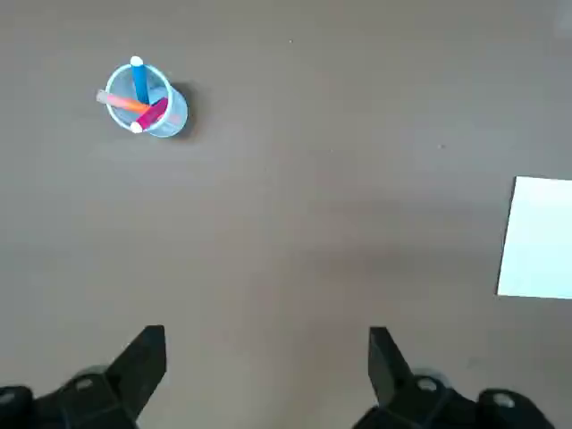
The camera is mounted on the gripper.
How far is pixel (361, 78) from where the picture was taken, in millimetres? about 562 mm
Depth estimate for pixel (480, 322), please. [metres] about 0.619 m
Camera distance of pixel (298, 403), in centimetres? about 63.2 cm
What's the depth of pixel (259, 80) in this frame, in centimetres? about 56.0 cm
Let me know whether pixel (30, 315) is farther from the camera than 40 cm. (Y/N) Y
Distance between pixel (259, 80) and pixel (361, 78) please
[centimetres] about 16.6 cm
